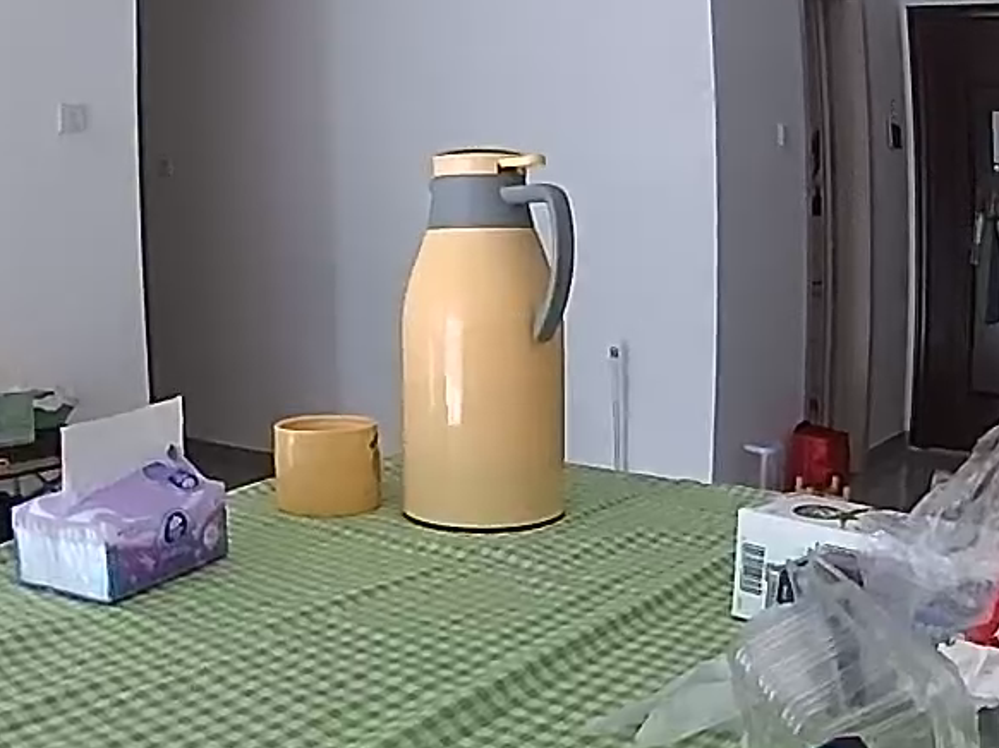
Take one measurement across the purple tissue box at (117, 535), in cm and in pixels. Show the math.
True size ≈ 16.1 cm
Opposite edges: (18, 568), (224, 501)
Apparent size = sqrt((224 - 18)^2 + (568 - 501)^2) = 217 px
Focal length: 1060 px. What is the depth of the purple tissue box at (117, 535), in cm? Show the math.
Depth = focal length * true size / apparent size = 1060 * 16.1 / 217 = 78.6 cm
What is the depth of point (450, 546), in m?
0.818
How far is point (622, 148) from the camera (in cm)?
313.6
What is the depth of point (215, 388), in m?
4.689
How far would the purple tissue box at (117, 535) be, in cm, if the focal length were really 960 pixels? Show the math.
Depth = focal length * true size / apparent size = 960 * 16.1 / 217 = 71.2 cm
